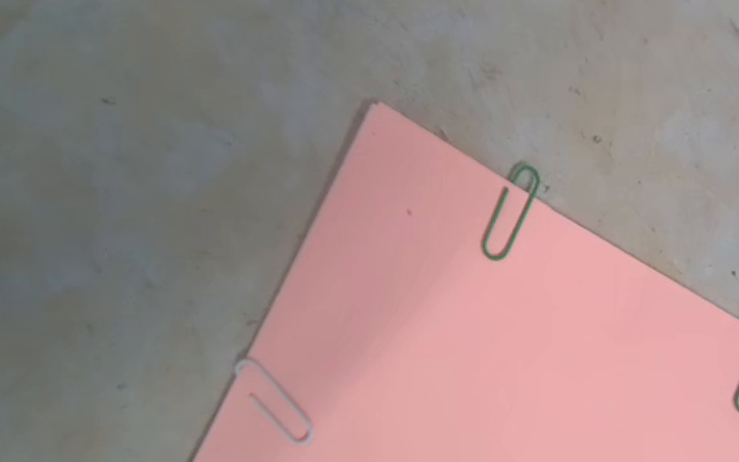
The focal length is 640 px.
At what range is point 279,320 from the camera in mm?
189

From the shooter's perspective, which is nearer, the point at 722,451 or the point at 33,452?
the point at 722,451

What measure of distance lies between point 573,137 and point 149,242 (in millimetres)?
116

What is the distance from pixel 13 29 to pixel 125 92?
0.03 metres

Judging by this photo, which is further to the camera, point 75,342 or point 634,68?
point 75,342

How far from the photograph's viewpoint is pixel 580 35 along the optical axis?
17.7 cm

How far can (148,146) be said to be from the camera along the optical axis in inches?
7.57

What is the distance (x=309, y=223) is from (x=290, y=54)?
0.04 metres

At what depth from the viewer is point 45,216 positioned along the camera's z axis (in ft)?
0.64

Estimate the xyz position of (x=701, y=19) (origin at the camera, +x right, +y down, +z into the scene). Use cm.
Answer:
(9.6, -5.9, 17.2)

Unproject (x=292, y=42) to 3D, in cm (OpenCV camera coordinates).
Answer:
(-1.7, -4.6, 18.7)

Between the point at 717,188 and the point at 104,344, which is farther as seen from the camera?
the point at 104,344

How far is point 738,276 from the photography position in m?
0.17

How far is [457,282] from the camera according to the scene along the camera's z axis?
18.3 cm

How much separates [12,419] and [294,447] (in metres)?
0.07

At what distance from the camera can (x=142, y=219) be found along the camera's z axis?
0.633ft

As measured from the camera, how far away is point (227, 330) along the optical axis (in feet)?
0.63

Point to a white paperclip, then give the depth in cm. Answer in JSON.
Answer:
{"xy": [279, 403], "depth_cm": 19.0}
